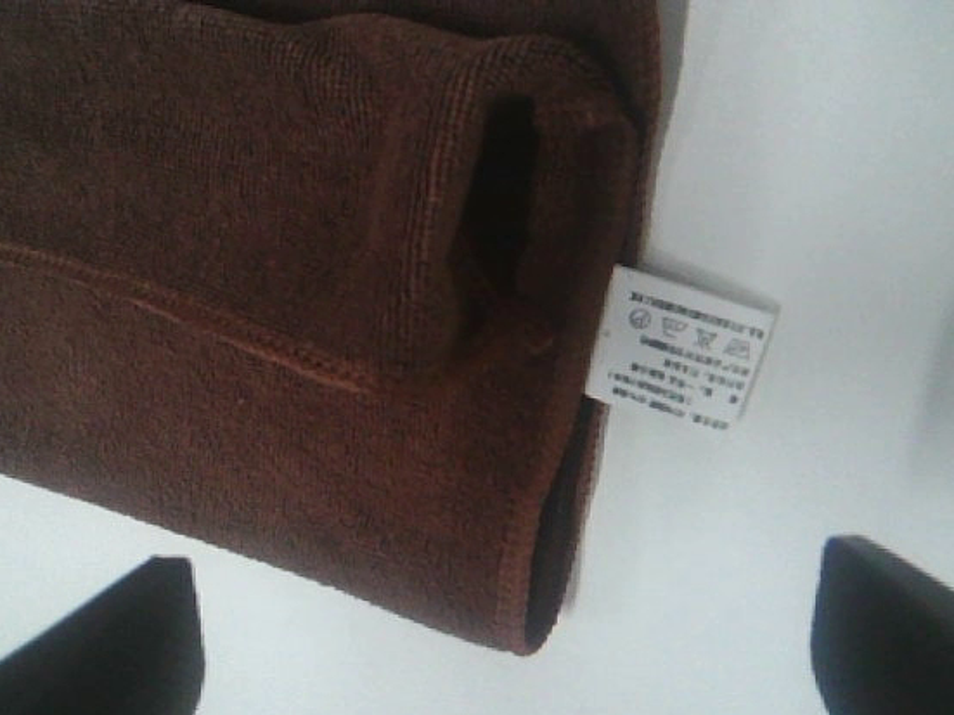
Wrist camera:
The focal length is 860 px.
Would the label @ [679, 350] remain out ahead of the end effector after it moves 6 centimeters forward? Nope
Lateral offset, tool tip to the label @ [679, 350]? 3.4 centimeters to the right
